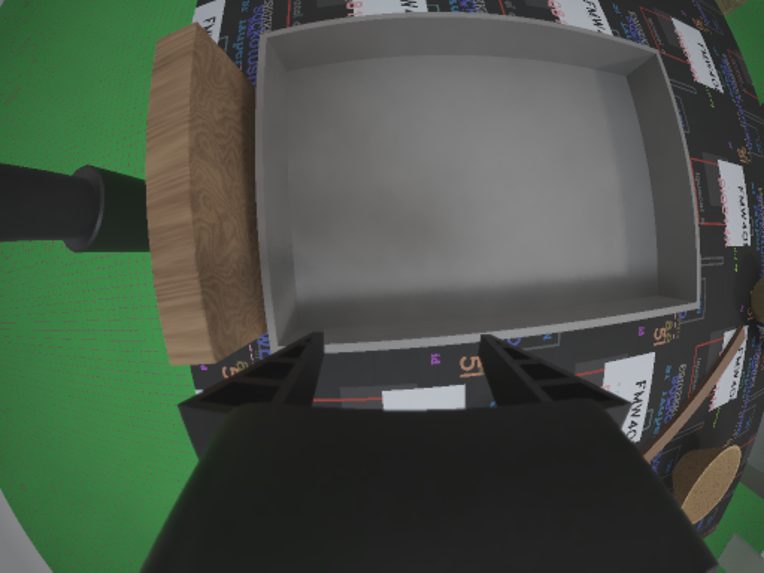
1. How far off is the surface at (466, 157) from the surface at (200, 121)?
7.0 inches.
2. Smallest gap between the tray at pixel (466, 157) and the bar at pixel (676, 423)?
5.4 inches.
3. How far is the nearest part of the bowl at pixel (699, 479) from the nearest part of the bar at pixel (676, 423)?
2.0 inches.
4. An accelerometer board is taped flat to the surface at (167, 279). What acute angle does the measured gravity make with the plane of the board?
90°.
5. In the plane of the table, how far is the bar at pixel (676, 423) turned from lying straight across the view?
40°.
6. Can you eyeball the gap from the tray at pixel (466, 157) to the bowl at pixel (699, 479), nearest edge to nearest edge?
7.5 inches.
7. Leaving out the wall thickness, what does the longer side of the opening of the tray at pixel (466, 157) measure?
12.2 inches.
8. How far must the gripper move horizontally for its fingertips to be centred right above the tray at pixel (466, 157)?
4.9 inches.
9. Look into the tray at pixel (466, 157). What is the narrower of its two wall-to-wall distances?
8.2 inches.
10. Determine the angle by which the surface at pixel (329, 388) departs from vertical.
90°.
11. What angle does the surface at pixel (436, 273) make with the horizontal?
0°.
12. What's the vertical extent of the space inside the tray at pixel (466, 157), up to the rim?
2.0 inches.
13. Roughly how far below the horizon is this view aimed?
84°.
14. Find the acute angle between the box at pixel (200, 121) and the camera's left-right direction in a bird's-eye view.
82°.
